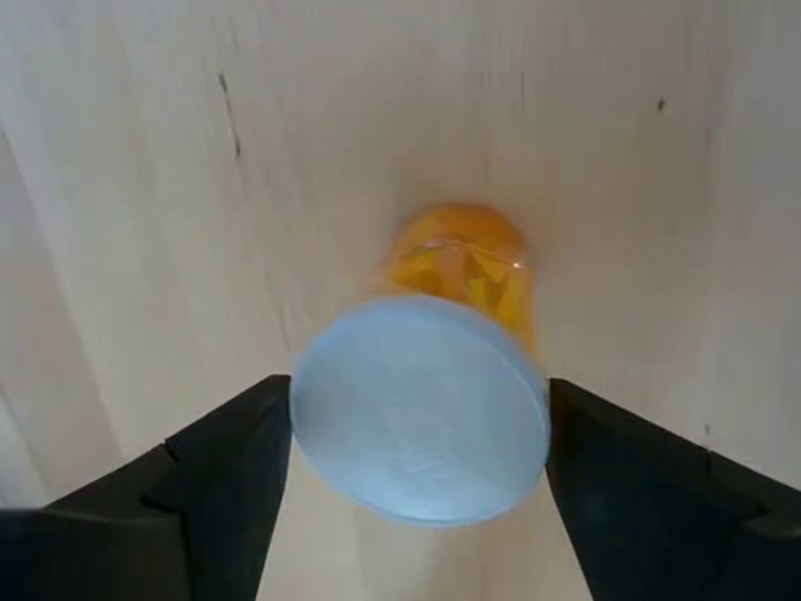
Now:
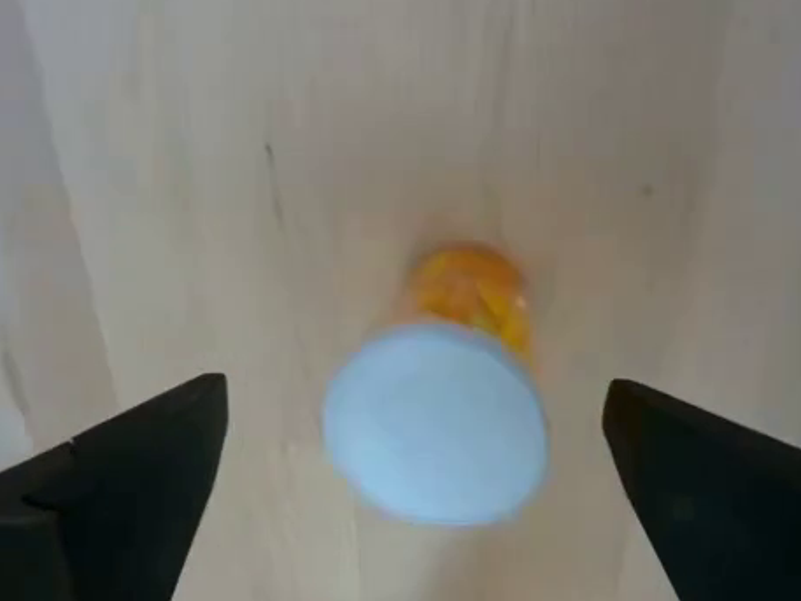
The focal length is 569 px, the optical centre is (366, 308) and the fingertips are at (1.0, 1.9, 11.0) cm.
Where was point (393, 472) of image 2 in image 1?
[374, 467]
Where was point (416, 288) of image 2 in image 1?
[402, 252]
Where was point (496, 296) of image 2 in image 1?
[492, 260]
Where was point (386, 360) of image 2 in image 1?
[363, 339]
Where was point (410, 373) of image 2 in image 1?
[390, 357]
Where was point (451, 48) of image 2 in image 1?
out of view
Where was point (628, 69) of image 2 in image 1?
out of view
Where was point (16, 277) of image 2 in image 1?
out of view
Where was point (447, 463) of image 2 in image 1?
[435, 456]
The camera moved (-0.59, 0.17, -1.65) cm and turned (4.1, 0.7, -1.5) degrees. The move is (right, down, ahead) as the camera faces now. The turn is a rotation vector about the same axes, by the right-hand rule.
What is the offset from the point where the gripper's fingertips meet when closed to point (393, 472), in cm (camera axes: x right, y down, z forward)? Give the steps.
In image 1: (374, 467)
Lens distortion: small
With the camera's turn undone = (374, 467) rotated by (-4.1, -0.7, 1.5) degrees = (362, 512)
Parallax in y = 512 − 472 = 40 px
Pixels from centre = 512 − 308 = 204 px
Depth = (focal length × move down − pixels from centre × move ahead) ÷ parallax = (569 × 0.17 − 204 × (-1.65)) ÷ 40 = (96.73 − (-336.6)) ÷ 40 = 433.33 ÷ 40 = 10.8 cm
Right of the camera = (x − centre x) × depth ÷ focal length = (393 − 366) × 10.8 ÷ 569 = 0.5 cm
Down from the camera = (y − centre y) × depth ÷ focal length = (472 − 308) × 10.8 ÷ 569 = 3.1 cm
From the fingertips = (right, down, depth) − fingertips = (0.5, 3.1, 10.8) − (1.0, 1.9, 11.0) = (-0.5, 1.2, -0.2) cm
Between the fingers? maybe
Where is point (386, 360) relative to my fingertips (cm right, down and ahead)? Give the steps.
In image 1: (363, 339)
Lens distortion: small
With the camera's turn undone = (363, 339) rotated by (-4.1, -0.7, 1.5) degrees = (355, 380)
Parallax in x = 355 − 386 = -31 px
Pixels from centre = 355 − 366 = -11 px
Depth = (focal length × move right − pixels from centre × move ahead) ÷ parallax = (569 × (-0.59) − (-11) × (-1.65)) ÷ (-31) = (-335.71 − 18.15) ÷ (-31) = -353.86 ÷ (-31) = 11.4 cm
Right of the camera = (x − centre x) × depth ÷ focal length = (386 − 366) × 11.4 ÷ 569 = 0.4 cm
Down from the camera = (y − centre y) × depth ÷ focal length = (360 − 308) × 11.4 ÷ 569 = 1.0 cm
From the fingertips = (right, down, depth) − fingertips = (0.4, 1.0, 11.4) − (1.0, 1.9, 11.0) = (-0.6, -0.9, 0.4) cm
Between the fingers? maybe
